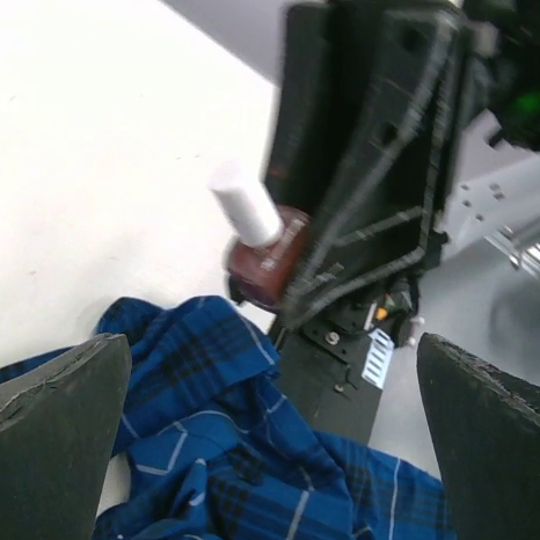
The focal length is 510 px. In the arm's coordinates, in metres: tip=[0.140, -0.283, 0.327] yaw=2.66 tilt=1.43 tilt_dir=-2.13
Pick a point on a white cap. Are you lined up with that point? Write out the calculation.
White cap: pixel (238, 188)
Spot straight below the gripper: (86, 488)
Offset right in the image ≈ -0.017 m (measured in the arm's xy plane; from this camera angle, the point appears right of the landing spot)
Offset up in the image ≈ 0.049 m
Image right, in the arm's axes = (cos(yaw), sin(yaw)) = (cos(2.66), sin(2.66)) = (-0.886, 0.463)
Image up, in the arm's axes = (-sin(yaw), cos(yaw)) = (-0.463, -0.886)
Move = offset right × image right + offset up × image up = -0.017 × (-0.886, 0.463) + 0.049 × (-0.463, -0.886) = (-0.008, -0.051) m
New position = tip + move = (0.140, -0.283) + (-0.008, -0.051) = (0.132, -0.334) m
Length of the move = √((-0.008)² + (-0.051)²) = 0.052 m
Lined up (within 0.02 m)? 0.052 ≥ 0.02, so no
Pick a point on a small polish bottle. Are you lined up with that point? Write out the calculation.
Small polish bottle: pixel (268, 225)
Spot straight below the gripper: (86, 488)
Offset right in the image ≈ 0.000 m
Offset up in the image ≈ 0.049 m
Image right, in the arm's axes = (cos(yaw), sin(yaw)) = (cos(2.66), sin(2.66)) = (-0.886, 0.463)
Image up, in the arm's axes = (-sin(yaw), cos(yaw)) = (-0.463, -0.886)
Move = offset right × image right + offset up × image up = 0.000 × (-0.886, 0.463) + 0.049 × (-0.463, -0.886) = (-0.023, -0.043) m
New position = tip + move = (0.140, -0.283) + (-0.023, -0.043) = (0.117, -0.326) m
Length of the move = √((-0.023)² + (-0.043)²) = 0.049 m
Lined up (within 0.02 m)? 0.049 ≥ 0.02, so no
